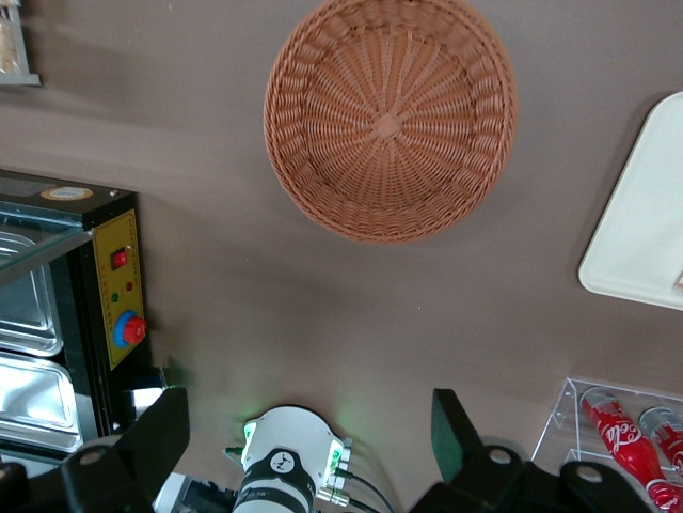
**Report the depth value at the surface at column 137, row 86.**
The surface at column 137, row 86 sits about 22.0 inches away.

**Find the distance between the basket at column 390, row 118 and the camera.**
20.7 inches or so.

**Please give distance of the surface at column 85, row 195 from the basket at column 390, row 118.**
Roughly 17.0 inches.

